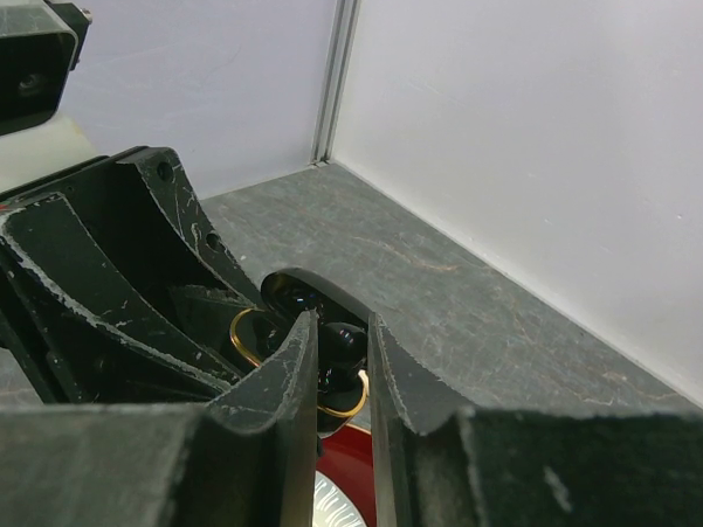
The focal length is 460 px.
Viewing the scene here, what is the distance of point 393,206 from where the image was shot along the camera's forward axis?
2.731 feet

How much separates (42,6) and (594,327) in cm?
73.3

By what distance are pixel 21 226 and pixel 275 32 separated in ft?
2.320

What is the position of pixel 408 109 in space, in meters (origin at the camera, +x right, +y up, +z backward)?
(0.100, 0.270, -0.797)

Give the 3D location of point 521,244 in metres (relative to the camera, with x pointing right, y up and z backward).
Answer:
(0.274, 0.030, -0.737)

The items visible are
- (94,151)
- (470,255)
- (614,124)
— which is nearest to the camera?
(94,151)

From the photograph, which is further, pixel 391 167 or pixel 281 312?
pixel 391 167

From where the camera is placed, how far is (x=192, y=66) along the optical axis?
0.667m

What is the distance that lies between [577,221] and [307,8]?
548 millimetres

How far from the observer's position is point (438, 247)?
0.760 m

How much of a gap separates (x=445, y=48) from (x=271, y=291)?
671 millimetres

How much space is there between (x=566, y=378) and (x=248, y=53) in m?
0.668

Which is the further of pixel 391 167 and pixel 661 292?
pixel 391 167

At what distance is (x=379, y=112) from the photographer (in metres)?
0.842

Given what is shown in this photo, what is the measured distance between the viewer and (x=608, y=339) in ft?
2.198

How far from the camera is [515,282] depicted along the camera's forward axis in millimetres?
729

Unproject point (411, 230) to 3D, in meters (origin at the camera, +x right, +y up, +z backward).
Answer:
(0.102, 0.056, -0.782)

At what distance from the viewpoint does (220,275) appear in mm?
178

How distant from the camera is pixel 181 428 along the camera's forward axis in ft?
0.108

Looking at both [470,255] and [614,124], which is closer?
[614,124]

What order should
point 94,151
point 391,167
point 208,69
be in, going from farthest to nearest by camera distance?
point 391,167
point 208,69
point 94,151

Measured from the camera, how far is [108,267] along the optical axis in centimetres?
14.6
